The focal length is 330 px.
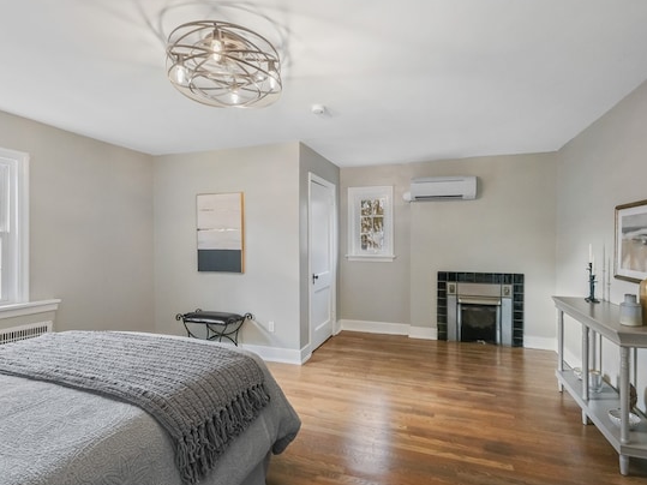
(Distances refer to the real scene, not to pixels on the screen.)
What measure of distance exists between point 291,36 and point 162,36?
66cm

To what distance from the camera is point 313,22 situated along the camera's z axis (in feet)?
5.18

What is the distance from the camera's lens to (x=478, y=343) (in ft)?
13.0

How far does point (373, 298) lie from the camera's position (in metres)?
4.64

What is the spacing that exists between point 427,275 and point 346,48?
3.19 m

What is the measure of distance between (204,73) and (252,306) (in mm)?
2545

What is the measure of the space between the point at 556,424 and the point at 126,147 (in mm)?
4780

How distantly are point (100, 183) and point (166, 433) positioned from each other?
3.25 metres

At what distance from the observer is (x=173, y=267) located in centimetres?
410

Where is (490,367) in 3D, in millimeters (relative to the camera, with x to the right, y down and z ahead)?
(1705, 1275, 3249)

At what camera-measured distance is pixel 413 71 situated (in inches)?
78.5

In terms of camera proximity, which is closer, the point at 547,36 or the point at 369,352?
the point at 547,36

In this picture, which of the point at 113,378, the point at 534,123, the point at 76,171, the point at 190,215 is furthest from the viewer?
the point at 190,215

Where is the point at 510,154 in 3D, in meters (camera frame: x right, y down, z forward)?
(2.31, -1.08, 3.89)

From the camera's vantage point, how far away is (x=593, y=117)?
2650 mm

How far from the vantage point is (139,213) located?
4.02 meters

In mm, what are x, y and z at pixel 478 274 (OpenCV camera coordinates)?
(1961, 400, 4026)

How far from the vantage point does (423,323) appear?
430 cm

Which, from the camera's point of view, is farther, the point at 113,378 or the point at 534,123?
the point at 534,123

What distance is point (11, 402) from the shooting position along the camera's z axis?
1.25 meters

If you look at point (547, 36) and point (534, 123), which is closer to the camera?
point (547, 36)

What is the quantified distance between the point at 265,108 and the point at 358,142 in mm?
1193

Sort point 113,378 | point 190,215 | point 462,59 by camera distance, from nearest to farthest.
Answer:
point 113,378
point 462,59
point 190,215
